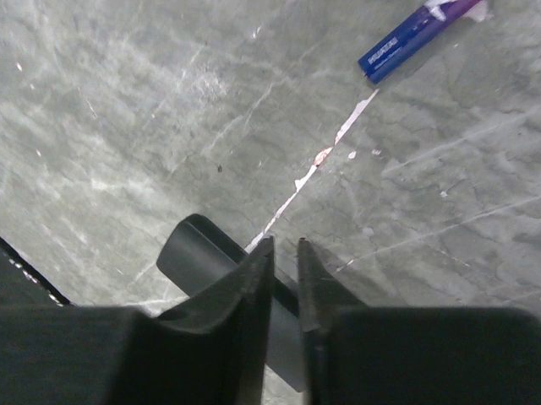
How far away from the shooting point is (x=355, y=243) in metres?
0.150

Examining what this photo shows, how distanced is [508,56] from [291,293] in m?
0.125

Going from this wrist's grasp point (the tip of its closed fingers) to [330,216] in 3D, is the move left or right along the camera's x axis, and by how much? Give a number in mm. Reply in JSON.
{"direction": "right", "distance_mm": 19}

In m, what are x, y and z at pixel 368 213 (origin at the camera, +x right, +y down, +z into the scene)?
(0.039, 0.005, 0.143)

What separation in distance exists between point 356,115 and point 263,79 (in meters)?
0.039

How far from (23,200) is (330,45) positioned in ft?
0.670

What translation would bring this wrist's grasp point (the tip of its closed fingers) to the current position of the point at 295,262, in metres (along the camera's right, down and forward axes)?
(0.005, 0.009, 0.016)

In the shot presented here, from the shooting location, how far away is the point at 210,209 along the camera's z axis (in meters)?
0.174

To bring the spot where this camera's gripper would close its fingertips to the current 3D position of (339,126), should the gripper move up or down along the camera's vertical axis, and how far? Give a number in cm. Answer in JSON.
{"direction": "up", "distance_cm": 4.7}

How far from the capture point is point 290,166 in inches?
5.92

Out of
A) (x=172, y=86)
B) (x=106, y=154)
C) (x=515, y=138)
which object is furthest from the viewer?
(x=106, y=154)

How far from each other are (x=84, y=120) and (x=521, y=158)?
19.1 cm

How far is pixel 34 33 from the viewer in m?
0.183

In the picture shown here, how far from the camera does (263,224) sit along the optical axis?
0.165 metres

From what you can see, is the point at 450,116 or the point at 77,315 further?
the point at 450,116

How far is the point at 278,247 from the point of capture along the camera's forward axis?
16.6 cm

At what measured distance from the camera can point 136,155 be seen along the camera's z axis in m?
0.182

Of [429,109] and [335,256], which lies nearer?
[429,109]

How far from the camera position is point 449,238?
133 mm

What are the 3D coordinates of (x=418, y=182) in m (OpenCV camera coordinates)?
(0.054, -0.007, 0.131)

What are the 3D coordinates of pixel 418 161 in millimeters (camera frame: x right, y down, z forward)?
(54, -15, 129)

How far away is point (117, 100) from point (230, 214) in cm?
7.5

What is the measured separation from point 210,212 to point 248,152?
3.7 centimetres

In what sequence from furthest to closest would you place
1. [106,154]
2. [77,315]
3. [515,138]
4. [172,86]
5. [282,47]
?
[106,154]
[172,86]
[282,47]
[515,138]
[77,315]

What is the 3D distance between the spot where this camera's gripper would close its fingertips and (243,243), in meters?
0.030

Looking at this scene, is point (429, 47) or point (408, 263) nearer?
point (429, 47)

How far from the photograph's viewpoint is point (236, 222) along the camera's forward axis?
17.1 centimetres
